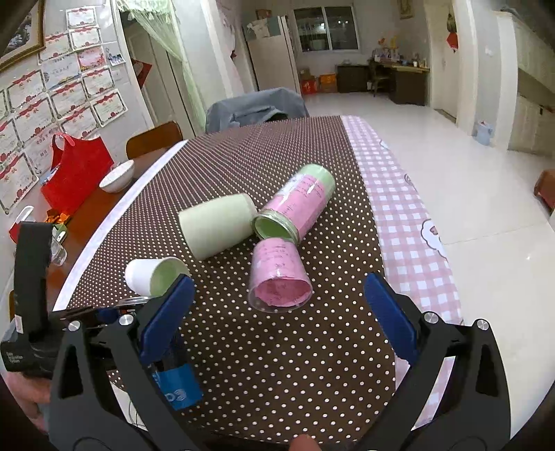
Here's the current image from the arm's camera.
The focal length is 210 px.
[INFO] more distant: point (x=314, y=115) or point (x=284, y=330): point (x=314, y=115)
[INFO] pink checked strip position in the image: (x=399, y=208)
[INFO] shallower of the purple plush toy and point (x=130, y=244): not in view
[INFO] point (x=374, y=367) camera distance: 15.6cm
